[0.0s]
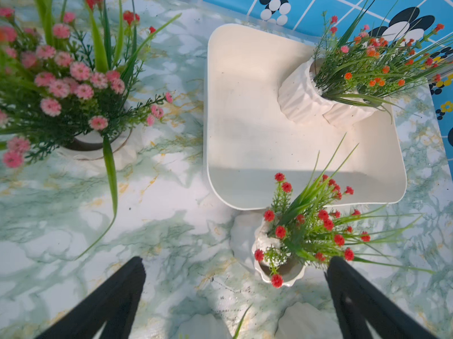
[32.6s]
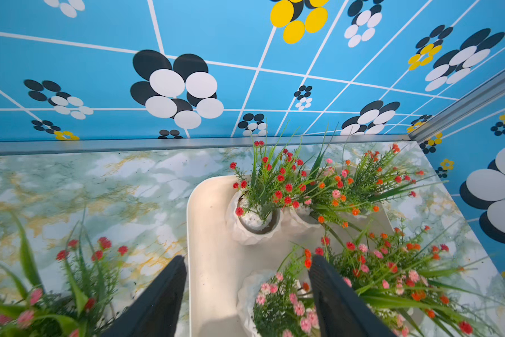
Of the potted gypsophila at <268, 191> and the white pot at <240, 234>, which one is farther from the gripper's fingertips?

white pot

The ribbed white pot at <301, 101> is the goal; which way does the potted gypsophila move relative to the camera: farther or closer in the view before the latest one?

farther

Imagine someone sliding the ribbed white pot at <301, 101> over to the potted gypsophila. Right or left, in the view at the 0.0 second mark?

left

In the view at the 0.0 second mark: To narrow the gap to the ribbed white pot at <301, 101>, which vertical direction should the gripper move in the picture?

up

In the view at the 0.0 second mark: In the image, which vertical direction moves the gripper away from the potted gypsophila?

down

